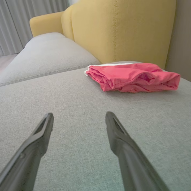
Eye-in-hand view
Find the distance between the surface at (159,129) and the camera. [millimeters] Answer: Close to 210 millimeters.
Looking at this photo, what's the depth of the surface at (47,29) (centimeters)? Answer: The camera is 253.8 centimeters from the surface at (47,29).
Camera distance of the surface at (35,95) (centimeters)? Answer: Around 30.6 centimeters.
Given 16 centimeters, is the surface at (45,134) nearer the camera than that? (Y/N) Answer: Y
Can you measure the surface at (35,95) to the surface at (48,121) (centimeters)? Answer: Just about 24.5 centimeters.
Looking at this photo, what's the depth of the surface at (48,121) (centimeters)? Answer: It's about 9.0 centimeters away.
